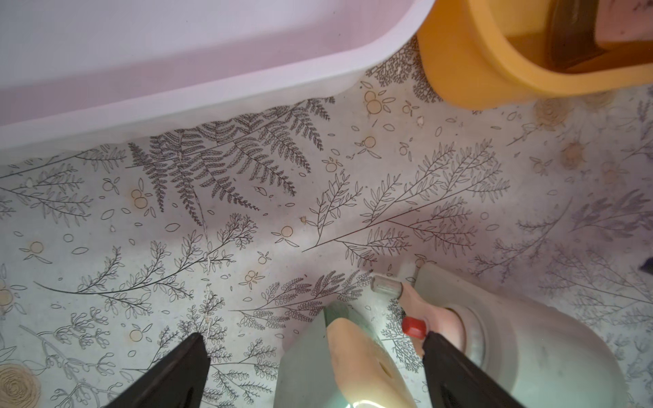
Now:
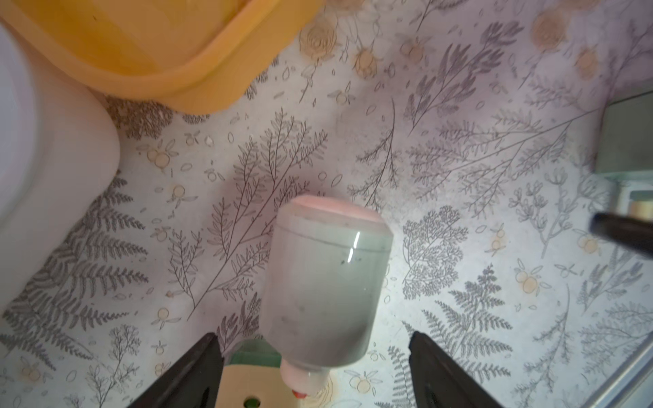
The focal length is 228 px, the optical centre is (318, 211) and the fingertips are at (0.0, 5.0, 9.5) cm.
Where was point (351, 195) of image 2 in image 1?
[494, 247]
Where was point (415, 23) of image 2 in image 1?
[624, 153]
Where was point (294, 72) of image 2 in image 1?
[518, 120]
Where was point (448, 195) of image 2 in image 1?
[561, 301]
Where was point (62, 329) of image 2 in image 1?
[193, 181]
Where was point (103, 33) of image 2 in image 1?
out of view
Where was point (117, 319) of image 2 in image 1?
[246, 208]
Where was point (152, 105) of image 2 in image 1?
[398, 57]
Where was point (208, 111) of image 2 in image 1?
[443, 98]
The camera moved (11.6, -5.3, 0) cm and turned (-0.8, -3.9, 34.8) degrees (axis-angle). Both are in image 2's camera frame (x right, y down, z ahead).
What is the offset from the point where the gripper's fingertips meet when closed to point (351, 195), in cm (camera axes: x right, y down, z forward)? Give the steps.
In image 1: (494, 247)
Lens distortion: small
With the camera's turn undone = (494, 247) rotated by (0.8, 3.9, -34.8) degrees = (507, 128)
Disparity in x = 507 − 351 = 156 px
Pixels from centre = 507 − 318 = 189 px
Depth = (focal length × move right − pixels from centre × move ahead) ÷ disparity = (228 × 11.6 − 189 × 0) ÷ 156 = (2644.8 − 0) ÷ 156 = 2644.8 ÷ 156 = 17.0 cm
Right of the camera = (x − centre x) × depth ÷ focal length = (351 − 318) × 17.0 ÷ 228 = 2.5 cm
Down from the camera = (y − centre y) × depth ÷ focal length = (195 − 211) × 17.0 ÷ 228 = -1.2 cm
From the fingertips = (right, down, depth) − fingertips = (2.5, -1.2, 17.0) − (0.0, 5.0, 9.5) = (2.5, -6.2, 7.5) cm
Would closing now pinch that exact spot? no
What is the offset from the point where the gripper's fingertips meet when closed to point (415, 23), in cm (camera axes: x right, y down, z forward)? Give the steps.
In image 1: (624, 153)
Lens distortion: small
With the camera's turn undone = (624, 153) rotated by (0.8, 3.9, -34.8) degrees = (573, -42)
Disparity in x = 573 − 415 = 158 px
Pixels from centre = 573 − 318 = 255 px
Depth = (focal length × move right − pixels from centre × move ahead) ÷ disparity = (228 × 11.6 − 255 × 0) ÷ 158 = (2644.8 − 0) ÷ 158 = 2644.8 ÷ 158 = 16.7 cm
Right of the camera ≈ 7.1 cm
Down from the camera ≈ -12.9 cm
From the fingertips = (right, down, depth) − fingertips = (7.1, -12.9, 16.7) − (0.0, 5.0, 9.5) = (7.1, -17.9, 7.2) cm
Would closing now pinch that exact spot? no
